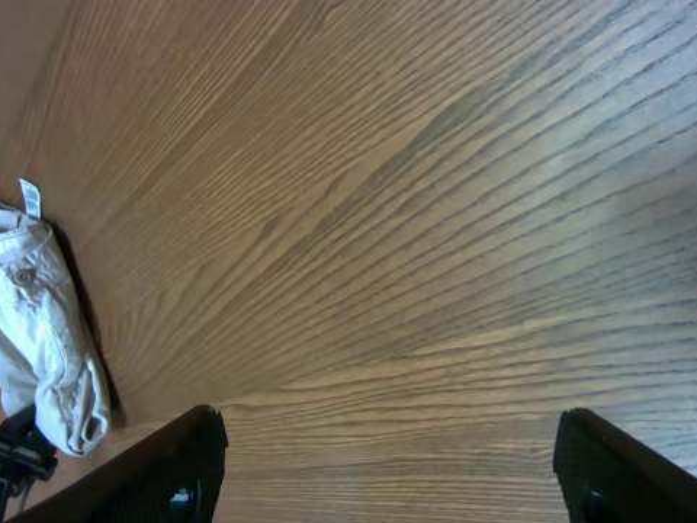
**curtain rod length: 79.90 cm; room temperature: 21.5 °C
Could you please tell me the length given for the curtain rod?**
79.90 cm

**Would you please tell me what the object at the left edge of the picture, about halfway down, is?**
It is a folded white garment with a button and a small tag.

**Depth of the label located at <29, 195> from the viewer, in millimeters? Answer in a sentence.**
The label located at <29, 195> sits about 586 mm away.

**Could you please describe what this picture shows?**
A wood-grained surface fills most of the view, with a folded white garment and part of a black device at the left edge and two dark gripper fingers at the bottom.

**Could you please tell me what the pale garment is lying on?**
A wood-grained surface

